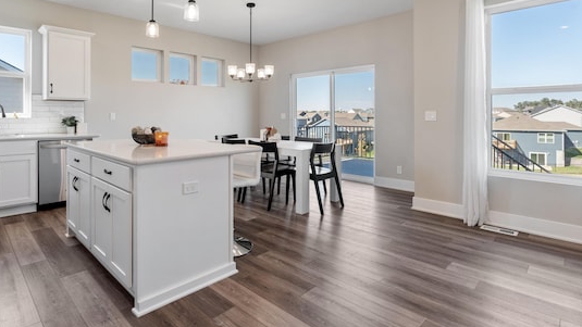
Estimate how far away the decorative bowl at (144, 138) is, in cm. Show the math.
Endpoints: (131, 137), (154, 137)
Actual size: about 19.4 cm
Apparent size = 154 - 131 = 23 px
Focal length: about 320 px
Depth = focal length * actual size / apparent size = 320 * 19.4 / 23 = 269.9 cm
